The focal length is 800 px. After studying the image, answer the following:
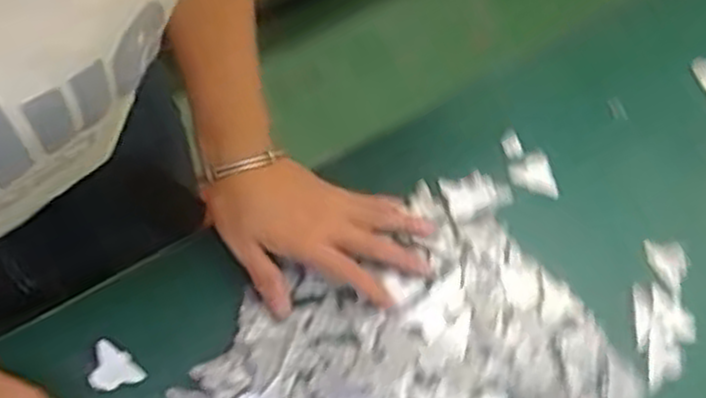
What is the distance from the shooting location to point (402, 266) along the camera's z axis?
1.827ft

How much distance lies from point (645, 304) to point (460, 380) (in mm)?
145

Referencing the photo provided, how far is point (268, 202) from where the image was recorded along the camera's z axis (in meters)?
0.535

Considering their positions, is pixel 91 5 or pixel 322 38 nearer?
pixel 91 5

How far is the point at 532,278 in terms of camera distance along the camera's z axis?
55.9cm

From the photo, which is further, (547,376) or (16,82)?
(547,376)

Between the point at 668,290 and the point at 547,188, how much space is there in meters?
0.111

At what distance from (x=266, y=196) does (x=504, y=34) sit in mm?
973

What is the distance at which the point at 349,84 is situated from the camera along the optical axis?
1504 mm

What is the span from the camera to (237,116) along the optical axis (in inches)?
20.75

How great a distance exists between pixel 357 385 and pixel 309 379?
0.104 feet

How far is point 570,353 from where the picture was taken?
0.543 m

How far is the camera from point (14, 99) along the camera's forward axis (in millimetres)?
281

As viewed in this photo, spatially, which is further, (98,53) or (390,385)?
(390,385)

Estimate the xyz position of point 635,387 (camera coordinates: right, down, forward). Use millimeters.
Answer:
(188, 125, 528)

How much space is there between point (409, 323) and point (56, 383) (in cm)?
22.7

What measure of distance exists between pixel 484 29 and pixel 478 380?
98.7 cm

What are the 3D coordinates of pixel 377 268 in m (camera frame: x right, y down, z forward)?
(0.018, 0.047, 0.552)

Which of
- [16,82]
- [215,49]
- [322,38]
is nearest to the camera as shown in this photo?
[16,82]

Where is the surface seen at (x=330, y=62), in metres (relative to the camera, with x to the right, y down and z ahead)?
(-0.041, -0.257, 1.504)

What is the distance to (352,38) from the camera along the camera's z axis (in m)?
1.493

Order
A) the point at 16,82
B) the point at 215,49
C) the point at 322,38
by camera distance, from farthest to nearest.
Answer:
the point at 322,38 > the point at 215,49 > the point at 16,82

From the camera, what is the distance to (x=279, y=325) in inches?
21.29
